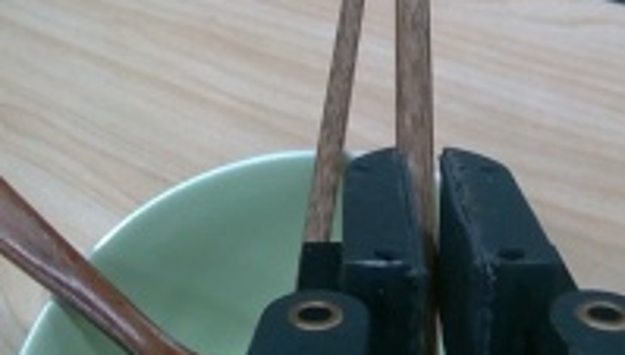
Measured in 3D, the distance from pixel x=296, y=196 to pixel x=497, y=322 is 4.4 inches.
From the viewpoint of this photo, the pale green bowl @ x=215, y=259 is 7.4 inches away.
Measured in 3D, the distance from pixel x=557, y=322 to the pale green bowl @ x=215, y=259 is 5.2 inches.
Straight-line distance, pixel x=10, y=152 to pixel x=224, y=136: 3.7 inches.
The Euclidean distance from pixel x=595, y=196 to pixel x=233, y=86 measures 6.2 inches.
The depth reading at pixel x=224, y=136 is 11.2 inches.
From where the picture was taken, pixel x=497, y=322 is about 3.0 inches away.
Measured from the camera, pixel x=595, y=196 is 9.4 inches away.
